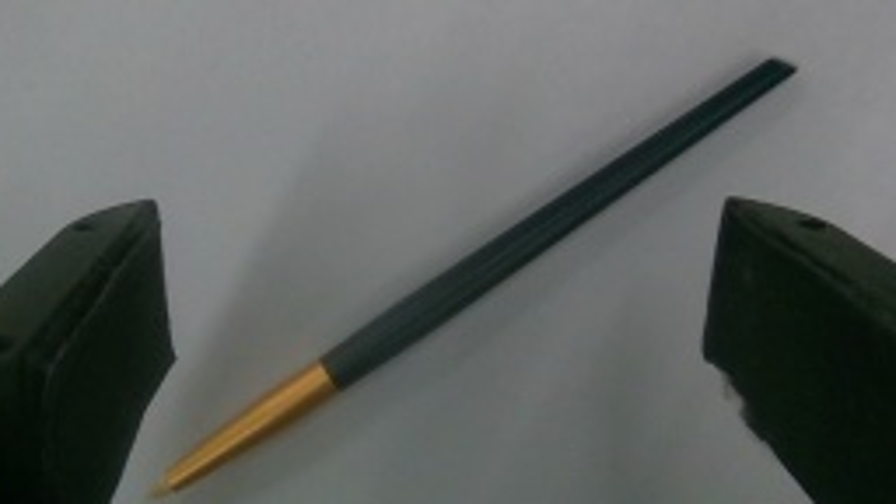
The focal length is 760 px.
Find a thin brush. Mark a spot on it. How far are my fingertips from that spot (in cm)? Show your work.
Where the fingertips would meet: at (426, 247), depth ≈ 11.4 cm
Thin brush: at (495, 264), depth ≈ 14.7 cm
Forward = object depth - fingertip depth = 14.7 - 11.4 = 3.3 cm
Right of the fingertips ≈ 1.6 cm
Down from the fingertips ≈ 0.6 cm
Straight-line distance = √(forward² + right² + down²) = √(3.3² + 1.6² + 0.6²) = 3.7 cm
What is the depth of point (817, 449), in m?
0.080
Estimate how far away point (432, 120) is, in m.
0.152
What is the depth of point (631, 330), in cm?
14.9
